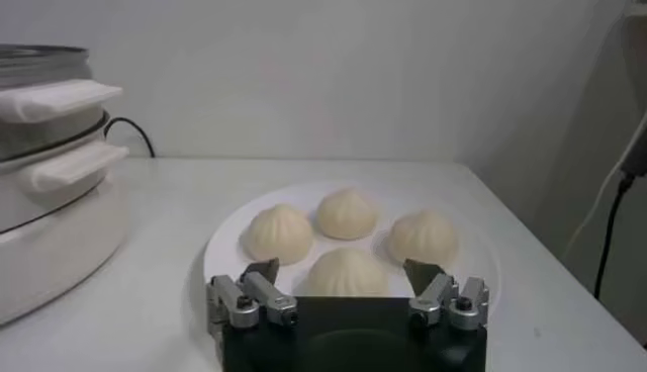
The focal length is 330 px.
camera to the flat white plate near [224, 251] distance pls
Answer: about 38.4 centimeters
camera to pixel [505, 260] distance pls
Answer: about 40.8 centimeters
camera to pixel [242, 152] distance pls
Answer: about 68.1 centimeters
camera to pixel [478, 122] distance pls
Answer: about 65.3 centimeters
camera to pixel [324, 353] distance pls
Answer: about 12.5 centimeters
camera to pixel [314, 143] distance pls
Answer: about 67.2 centimeters
